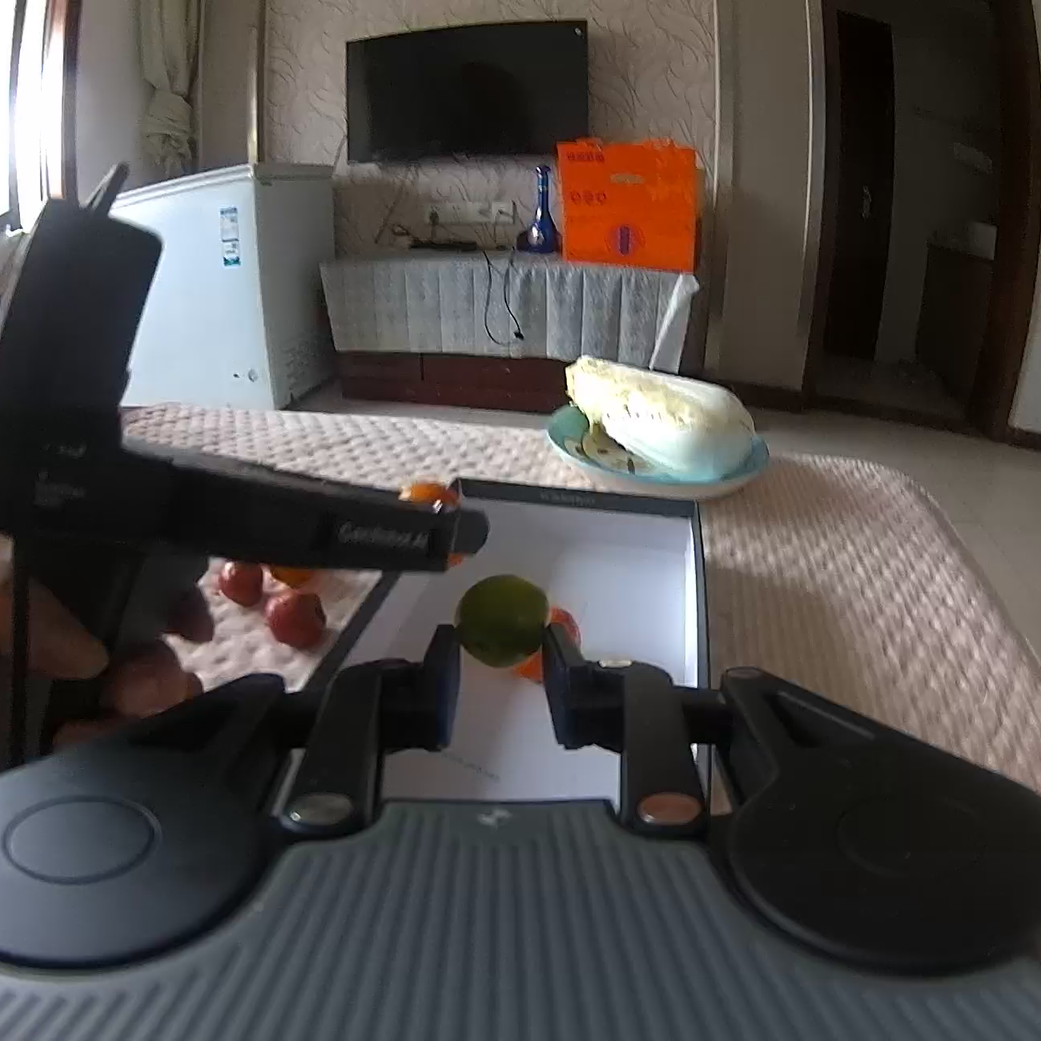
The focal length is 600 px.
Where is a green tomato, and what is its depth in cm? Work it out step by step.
Location: (503, 612)
Edges: (488, 665), (512, 575)
Size in pixels = √((512 - 488)² + (665 - 575)²) = 93 px
Actual size ≈ 2.3 cm
Distance = focal length × actual size / size in pixels = 600 × 2.3 / 93 = 14.8 cm
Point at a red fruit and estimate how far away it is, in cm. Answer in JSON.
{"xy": [294, 616], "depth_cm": 31.7}
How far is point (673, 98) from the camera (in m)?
1.692
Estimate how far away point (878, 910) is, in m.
0.035
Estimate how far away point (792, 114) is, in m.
1.583
